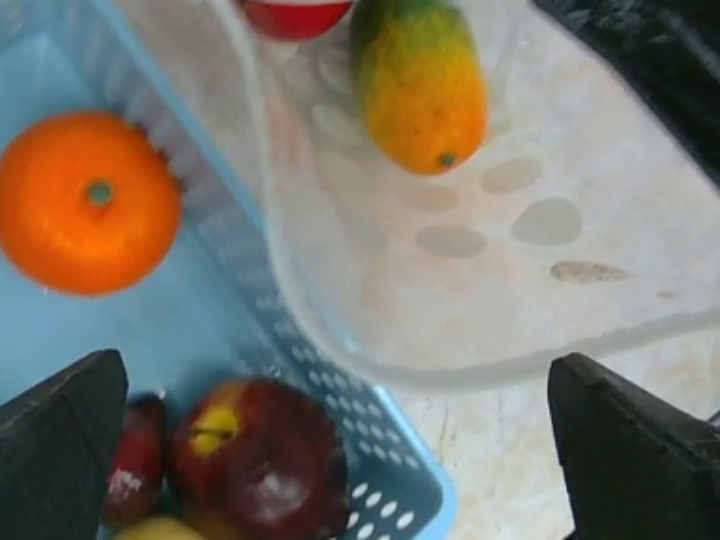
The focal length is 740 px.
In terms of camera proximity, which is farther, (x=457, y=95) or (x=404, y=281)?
(x=404, y=281)

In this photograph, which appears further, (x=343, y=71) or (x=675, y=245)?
(x=675, y=245)

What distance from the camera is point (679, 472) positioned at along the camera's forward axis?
0.094 meters

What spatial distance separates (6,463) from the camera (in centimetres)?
9.5

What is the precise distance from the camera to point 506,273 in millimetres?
431

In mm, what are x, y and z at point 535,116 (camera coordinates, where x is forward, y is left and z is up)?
(444, -104, 91)

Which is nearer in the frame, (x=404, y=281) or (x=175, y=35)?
(x=175, y=35)

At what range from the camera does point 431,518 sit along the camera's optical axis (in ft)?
1.031

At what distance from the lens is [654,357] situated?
47.0cm

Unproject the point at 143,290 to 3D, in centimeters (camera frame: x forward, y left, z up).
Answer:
(35.0, 10.4, -1.0)

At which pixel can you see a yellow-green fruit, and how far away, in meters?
[419,78], 0.336 meters

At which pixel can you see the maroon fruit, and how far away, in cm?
(258, 461), 30.1 cm

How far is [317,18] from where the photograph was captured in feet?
1.170

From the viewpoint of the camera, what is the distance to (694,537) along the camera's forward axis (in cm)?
9.0

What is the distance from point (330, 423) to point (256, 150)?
0.144 m

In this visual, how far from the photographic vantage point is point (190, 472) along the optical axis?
0.305 metres

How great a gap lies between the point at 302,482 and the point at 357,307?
0.375ft

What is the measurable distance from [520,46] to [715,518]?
39.6cm

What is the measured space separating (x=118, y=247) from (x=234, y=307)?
0.086 metres
